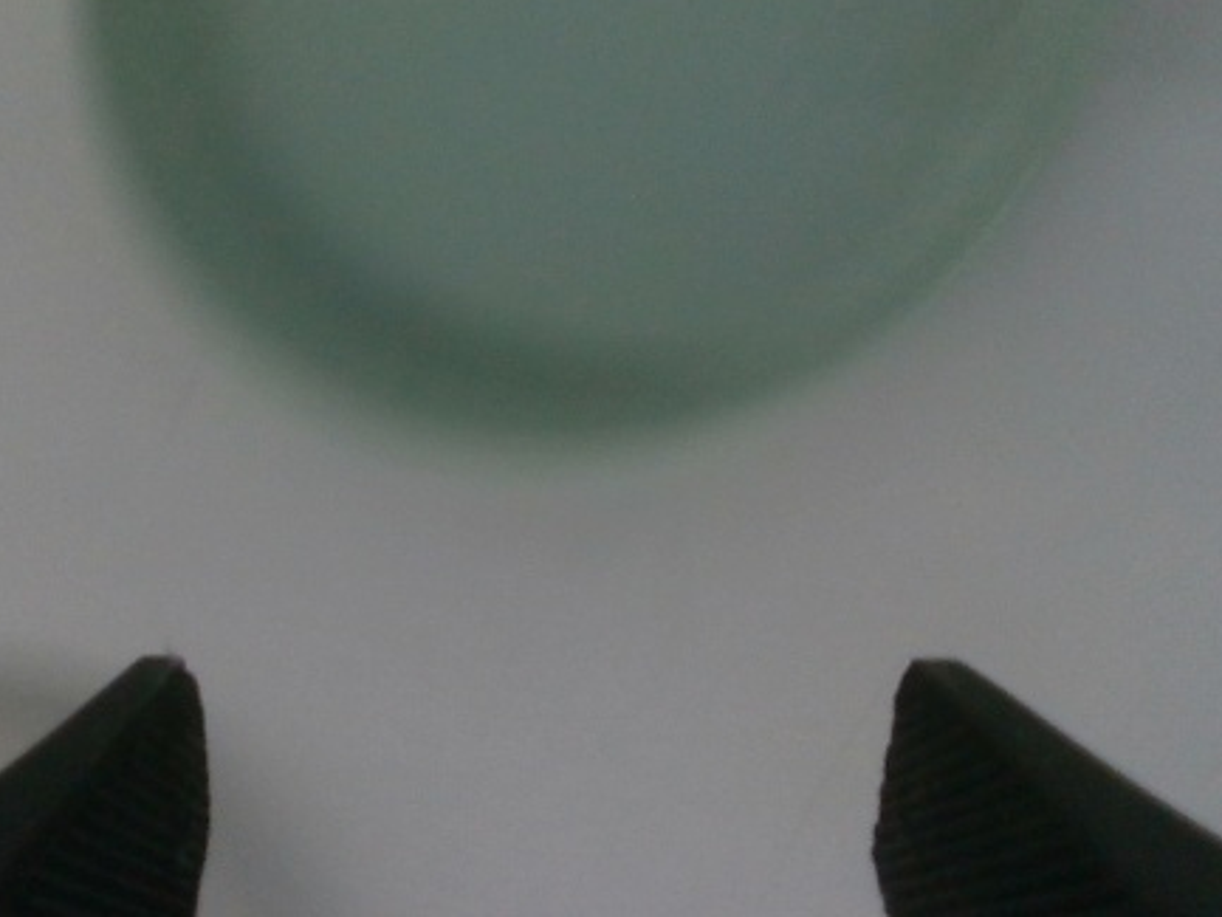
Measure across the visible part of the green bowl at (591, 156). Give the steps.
Actual span ≈ 17.0 cm
Edge pixels: (128, 169), (1031, 169)
Apparent span = 1031 - 128 = 903 px
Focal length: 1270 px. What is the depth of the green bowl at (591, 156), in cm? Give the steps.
Depth = focal length × actual span / apparent span = 1270 × 17.0 / 903 = 23.9 cm
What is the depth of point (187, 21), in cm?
25.8
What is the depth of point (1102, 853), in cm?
8.2
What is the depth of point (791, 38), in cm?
23.3
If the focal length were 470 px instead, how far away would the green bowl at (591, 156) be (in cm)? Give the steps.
Depth = focal length × actual span / apparent span = 470 × 17.0 / 903 = 8.8 cm
